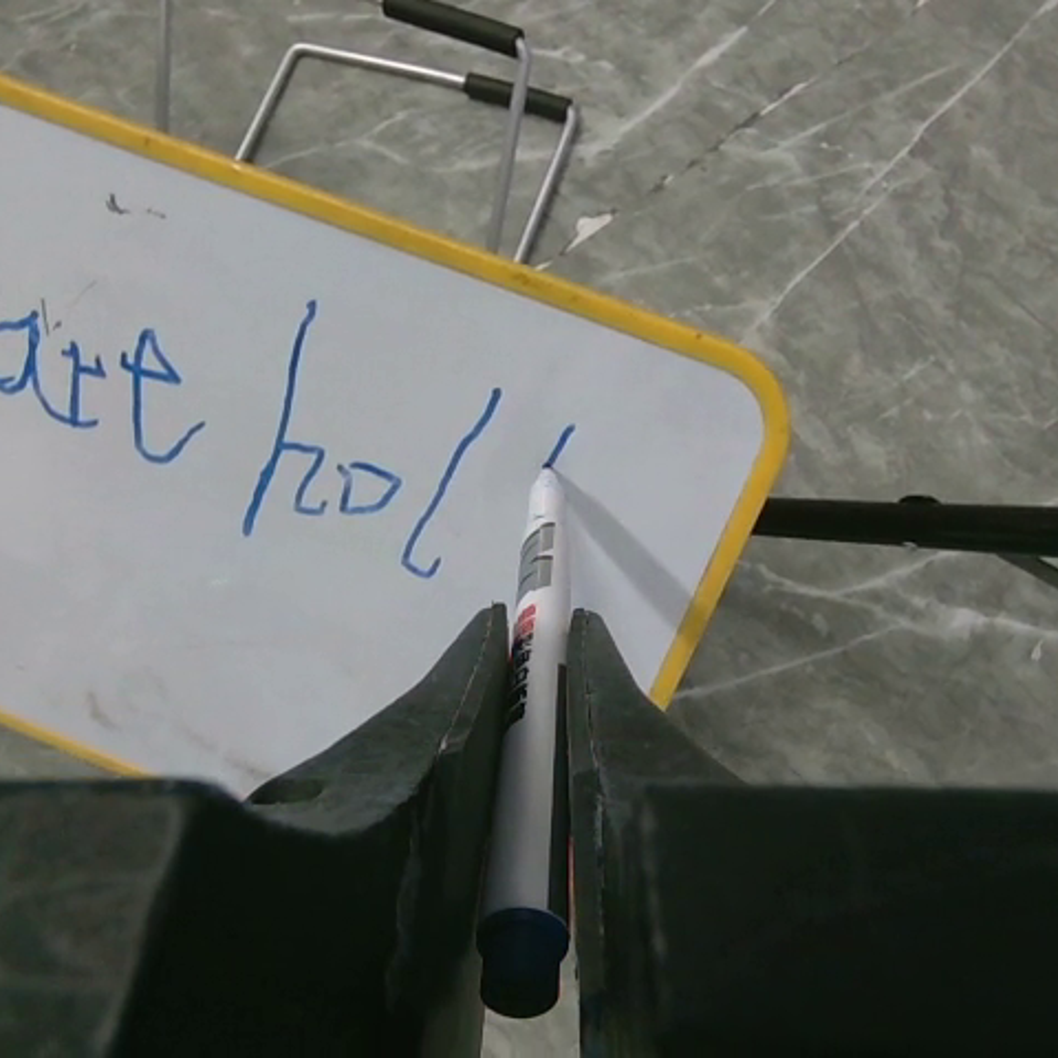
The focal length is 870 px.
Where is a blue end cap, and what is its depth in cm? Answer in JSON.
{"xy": [521, 942], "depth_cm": 9.0}
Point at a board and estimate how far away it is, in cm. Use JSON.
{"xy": [203, 428], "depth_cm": 22.8}
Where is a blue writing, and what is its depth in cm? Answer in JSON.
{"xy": [424, 571], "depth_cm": 23.1}
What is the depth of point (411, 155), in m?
0.412
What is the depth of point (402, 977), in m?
0.062
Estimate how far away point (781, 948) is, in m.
0.030
